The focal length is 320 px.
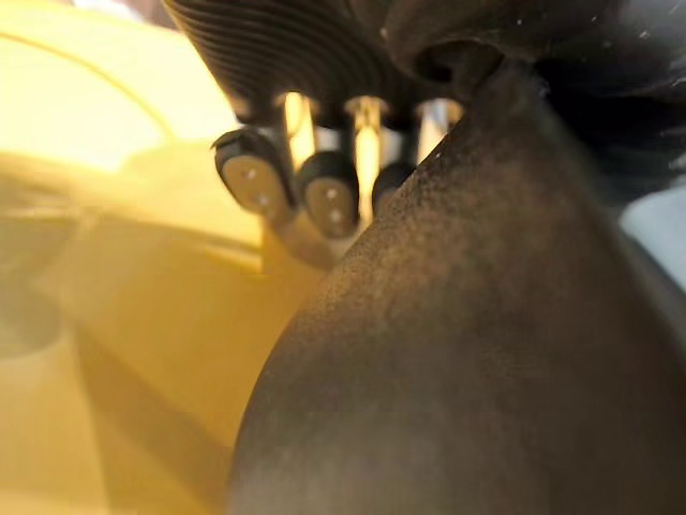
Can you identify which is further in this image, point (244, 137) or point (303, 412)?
point (244, 137)

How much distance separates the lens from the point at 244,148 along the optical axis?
0.308 ft

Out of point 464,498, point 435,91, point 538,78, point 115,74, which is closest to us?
point 464,498

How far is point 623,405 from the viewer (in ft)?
0.098

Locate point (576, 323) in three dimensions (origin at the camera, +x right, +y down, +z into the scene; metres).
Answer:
(0.024, 0.006, 0.034)

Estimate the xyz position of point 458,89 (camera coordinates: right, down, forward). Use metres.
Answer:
(0.024, -0.040, 0.074)

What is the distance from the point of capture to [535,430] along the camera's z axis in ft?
0.107

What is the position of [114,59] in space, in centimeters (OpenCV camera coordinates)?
(-8.9, -7.7, 11.9)

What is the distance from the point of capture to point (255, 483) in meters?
0.068

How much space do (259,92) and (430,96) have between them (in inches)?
1.79

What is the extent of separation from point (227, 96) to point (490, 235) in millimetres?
82

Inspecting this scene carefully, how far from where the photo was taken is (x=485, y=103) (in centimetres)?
6.3

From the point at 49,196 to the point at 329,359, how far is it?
0.157 m

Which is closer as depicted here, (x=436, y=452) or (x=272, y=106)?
(x=436, y=452)

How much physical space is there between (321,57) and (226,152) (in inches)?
1.44

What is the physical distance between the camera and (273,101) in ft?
0.296

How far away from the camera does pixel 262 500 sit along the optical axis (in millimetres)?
64

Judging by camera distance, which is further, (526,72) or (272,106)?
(272,106)

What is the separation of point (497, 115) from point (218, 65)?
0.226 ft

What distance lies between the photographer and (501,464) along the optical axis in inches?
1.34

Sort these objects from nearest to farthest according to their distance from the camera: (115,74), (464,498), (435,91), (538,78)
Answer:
(464,498) < (538,78) < (435,91) < (115,74)

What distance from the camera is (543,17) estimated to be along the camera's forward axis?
4.8 cm
